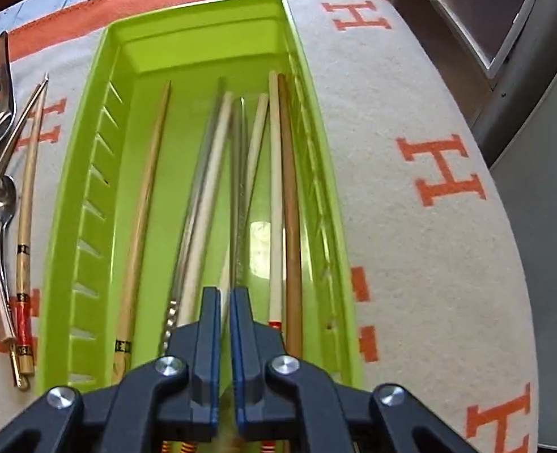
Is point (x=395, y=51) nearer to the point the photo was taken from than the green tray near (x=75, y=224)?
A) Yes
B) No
B)
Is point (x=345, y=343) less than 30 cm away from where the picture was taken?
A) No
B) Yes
B)
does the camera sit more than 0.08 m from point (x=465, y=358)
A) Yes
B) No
A)
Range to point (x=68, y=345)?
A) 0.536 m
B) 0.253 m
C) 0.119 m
C)
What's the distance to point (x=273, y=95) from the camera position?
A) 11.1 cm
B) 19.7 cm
B)
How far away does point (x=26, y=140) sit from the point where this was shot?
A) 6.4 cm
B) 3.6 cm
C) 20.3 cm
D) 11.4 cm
C)
